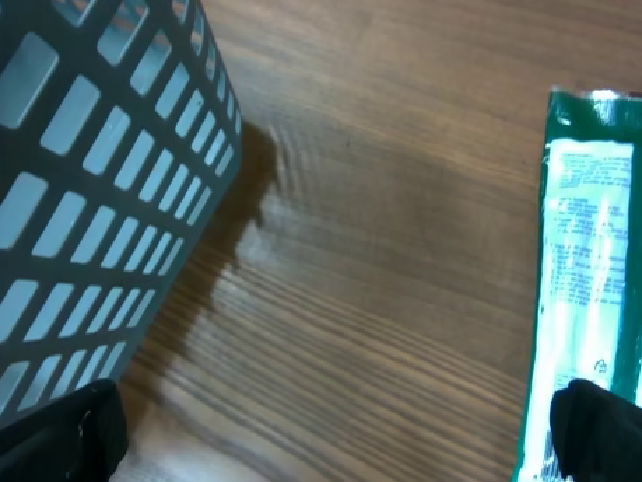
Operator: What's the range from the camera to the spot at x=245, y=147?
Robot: Roughly 35.4 centimetres.
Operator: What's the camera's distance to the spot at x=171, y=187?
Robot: Roughly 24.3 centimetres.
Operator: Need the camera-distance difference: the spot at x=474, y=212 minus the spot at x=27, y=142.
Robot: Roughly 17.4 centimetres.
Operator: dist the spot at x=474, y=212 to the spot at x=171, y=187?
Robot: Roughly 20.3 centimetres.
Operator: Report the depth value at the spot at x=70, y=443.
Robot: Roughly 7.9 centimetres.
